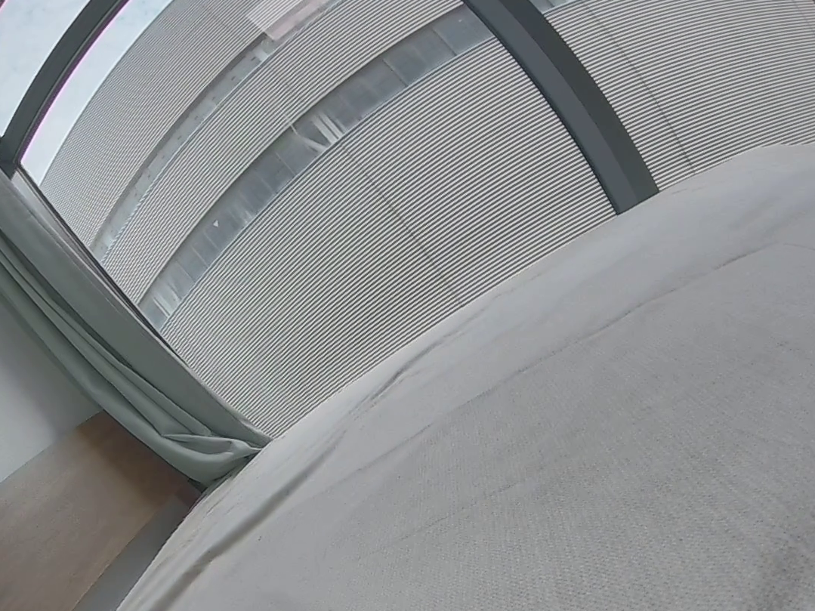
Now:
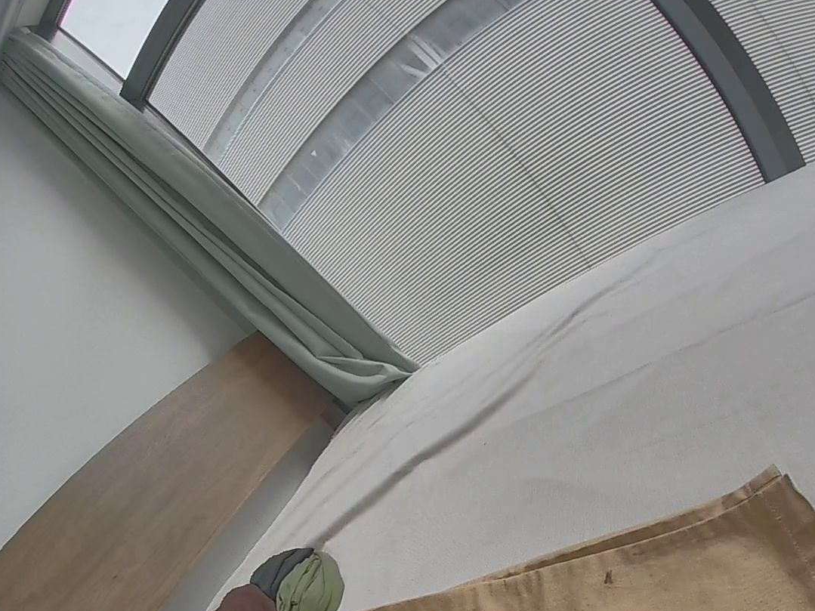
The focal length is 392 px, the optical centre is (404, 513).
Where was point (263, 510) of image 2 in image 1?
[106, 606]
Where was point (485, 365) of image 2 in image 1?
[310, 439]
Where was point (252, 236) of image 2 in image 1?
[97, 307]
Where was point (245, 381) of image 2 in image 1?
[88, 463]
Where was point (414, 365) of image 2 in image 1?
[264, 439]
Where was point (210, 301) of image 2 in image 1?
[60, 377]
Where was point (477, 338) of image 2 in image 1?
[322, 408]
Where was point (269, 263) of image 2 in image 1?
[113, 336]
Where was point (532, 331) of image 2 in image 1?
[361, 396]
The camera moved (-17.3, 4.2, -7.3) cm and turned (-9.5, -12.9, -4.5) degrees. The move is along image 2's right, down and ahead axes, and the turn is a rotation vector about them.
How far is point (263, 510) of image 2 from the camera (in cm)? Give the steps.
Same point in image 1: (106, 606)
Lens distortion: too large to triangulate
Estimated depth ~ 117.2 cm
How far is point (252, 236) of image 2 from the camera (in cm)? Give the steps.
Same point in image 1: (97, 307)
Lens distortion: too large to triangulate
Estimated depth ~ 104.3 cm
